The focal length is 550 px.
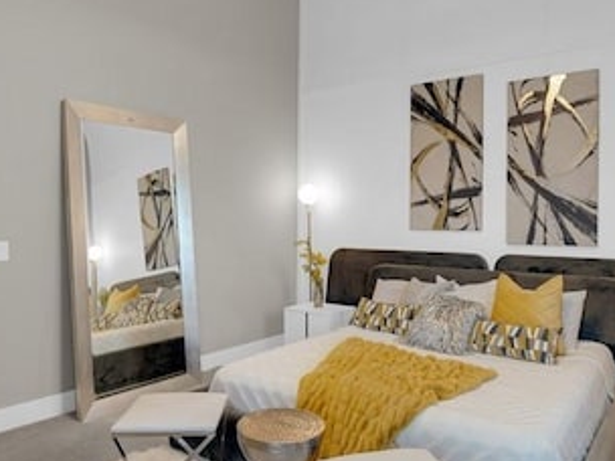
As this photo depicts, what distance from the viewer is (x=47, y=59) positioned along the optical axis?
142 inches

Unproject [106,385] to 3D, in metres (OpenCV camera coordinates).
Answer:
(-1.38, 1.06, 3.86)

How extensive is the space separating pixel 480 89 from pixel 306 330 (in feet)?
8.00

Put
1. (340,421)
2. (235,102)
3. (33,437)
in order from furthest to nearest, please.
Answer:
1. (235,102)
2. (33,437)
3. (340,421)

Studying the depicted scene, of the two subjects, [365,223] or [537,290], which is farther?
[365,223]

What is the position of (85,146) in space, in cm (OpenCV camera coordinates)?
(-150, -57, 383)

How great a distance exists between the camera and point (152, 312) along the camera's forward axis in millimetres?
4199

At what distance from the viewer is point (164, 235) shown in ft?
14.1

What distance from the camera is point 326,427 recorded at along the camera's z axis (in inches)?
96.1

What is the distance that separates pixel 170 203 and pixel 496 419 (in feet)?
9.87

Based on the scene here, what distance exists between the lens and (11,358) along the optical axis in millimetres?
3492

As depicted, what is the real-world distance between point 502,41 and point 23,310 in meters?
3.91

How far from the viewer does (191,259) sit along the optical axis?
4471 mm

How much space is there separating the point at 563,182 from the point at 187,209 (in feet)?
9.42

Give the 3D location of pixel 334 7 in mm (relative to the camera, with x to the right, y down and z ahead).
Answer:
(271, -2146, 5270)

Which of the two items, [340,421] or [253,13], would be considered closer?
[340,421]

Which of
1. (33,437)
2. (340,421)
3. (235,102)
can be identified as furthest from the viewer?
(235,102)

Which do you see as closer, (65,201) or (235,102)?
(65,201)

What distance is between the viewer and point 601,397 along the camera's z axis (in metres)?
2.81

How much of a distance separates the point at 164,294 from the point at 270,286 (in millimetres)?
1230

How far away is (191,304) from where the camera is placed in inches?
176

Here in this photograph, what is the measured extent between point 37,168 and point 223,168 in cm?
160

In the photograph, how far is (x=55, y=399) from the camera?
3698 millimetres
